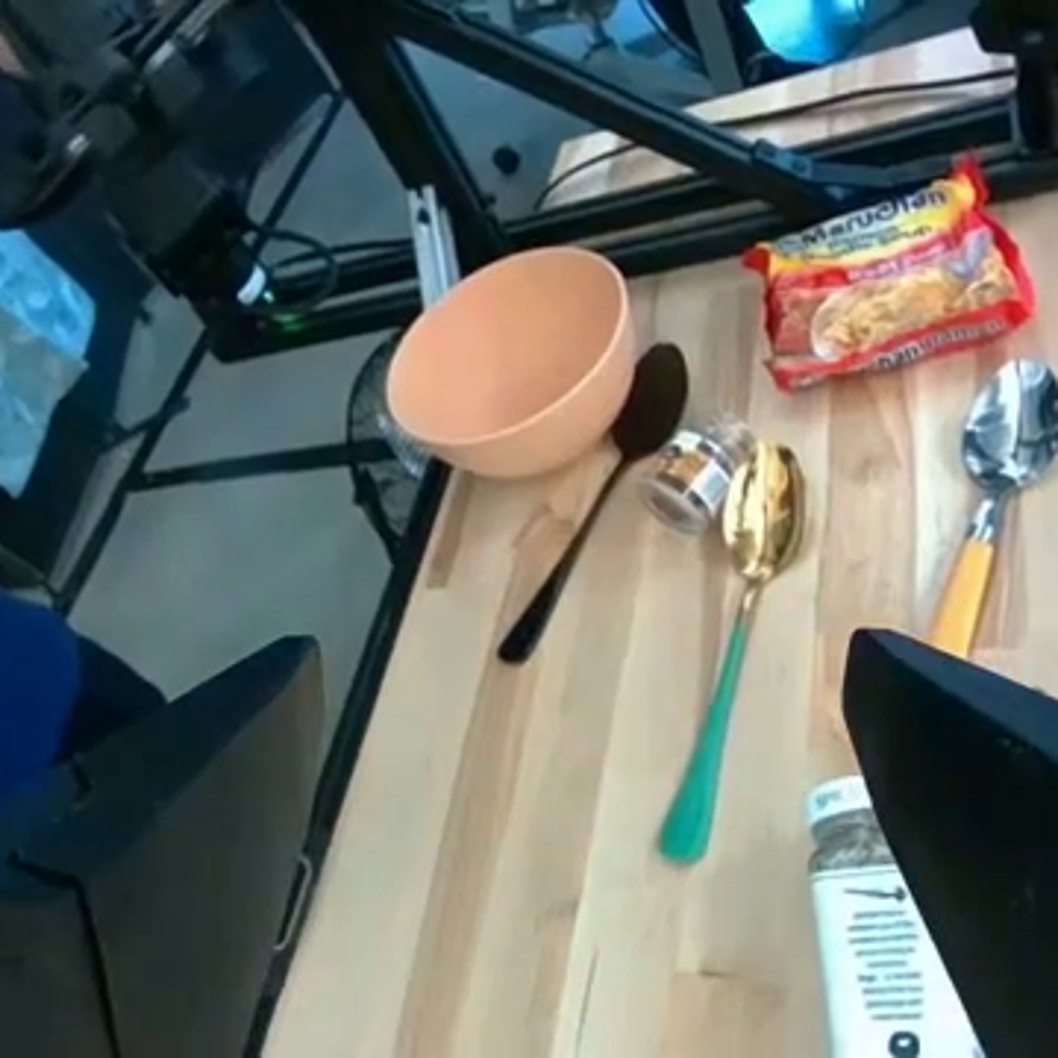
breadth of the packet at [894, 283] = 0.125 m.
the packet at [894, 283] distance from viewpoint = 0.488 m.
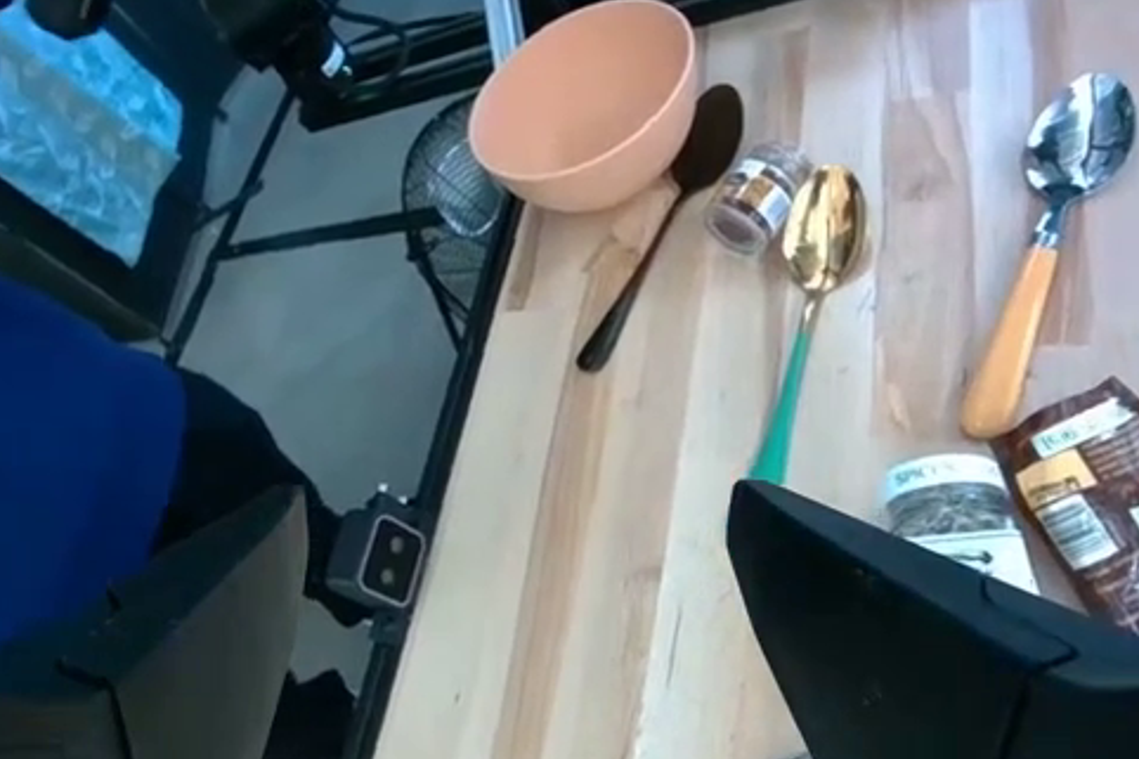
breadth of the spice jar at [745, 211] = 0.039 m.
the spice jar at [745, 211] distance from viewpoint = 0.415 m.
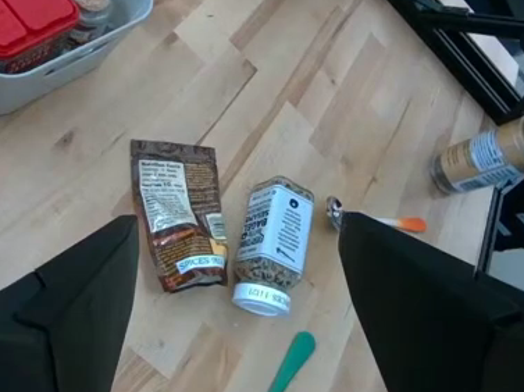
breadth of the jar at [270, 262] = 0.052 m.
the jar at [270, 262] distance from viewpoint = 0.346 m.
